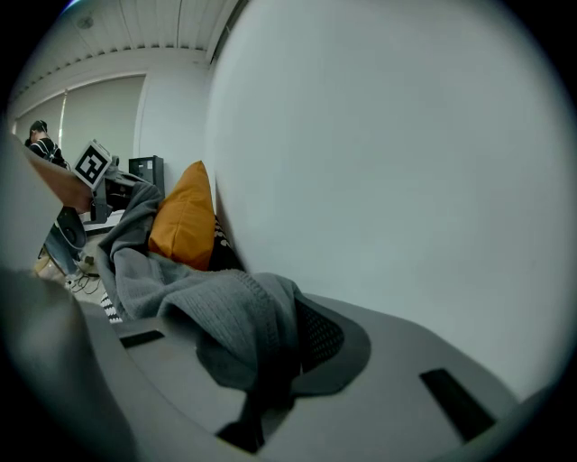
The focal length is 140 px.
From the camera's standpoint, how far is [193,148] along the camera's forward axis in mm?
1557

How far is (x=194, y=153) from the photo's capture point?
1.589m

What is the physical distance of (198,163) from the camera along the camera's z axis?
1.466 feet
